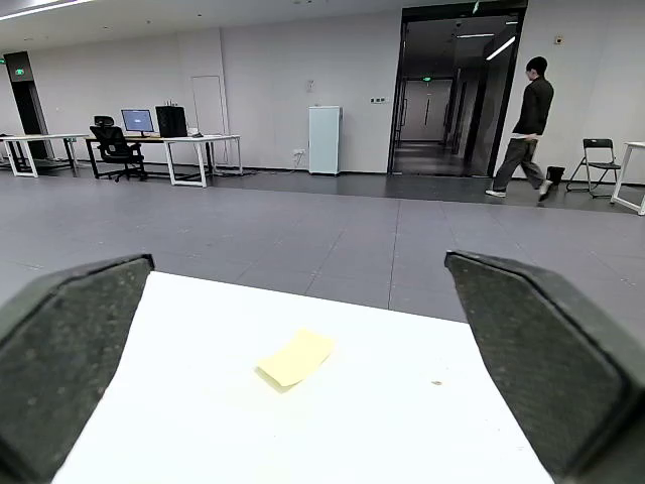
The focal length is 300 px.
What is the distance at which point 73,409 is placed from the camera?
0.217 ft

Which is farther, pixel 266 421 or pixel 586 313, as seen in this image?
pixel 266 421

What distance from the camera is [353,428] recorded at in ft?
0.985

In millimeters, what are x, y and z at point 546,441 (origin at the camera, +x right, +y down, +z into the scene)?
(47, 38, 62)

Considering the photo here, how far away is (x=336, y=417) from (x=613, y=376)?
0.303 m

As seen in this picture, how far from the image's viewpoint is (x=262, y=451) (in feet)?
0.909

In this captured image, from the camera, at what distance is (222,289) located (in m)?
0.543

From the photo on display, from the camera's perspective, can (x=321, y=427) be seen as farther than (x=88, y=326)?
Yes

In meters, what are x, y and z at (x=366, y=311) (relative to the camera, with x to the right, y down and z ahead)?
(0.077, 0.093, 0.484)

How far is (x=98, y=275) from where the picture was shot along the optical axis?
0.074m

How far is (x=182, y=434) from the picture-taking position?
29.4cm

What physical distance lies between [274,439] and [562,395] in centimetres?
28.9

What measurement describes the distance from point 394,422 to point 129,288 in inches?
11.82

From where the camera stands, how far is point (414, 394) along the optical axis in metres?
0.339

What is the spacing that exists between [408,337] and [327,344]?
116 mm

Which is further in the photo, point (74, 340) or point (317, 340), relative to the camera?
point (317, 340)

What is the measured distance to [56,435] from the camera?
0.199 feet
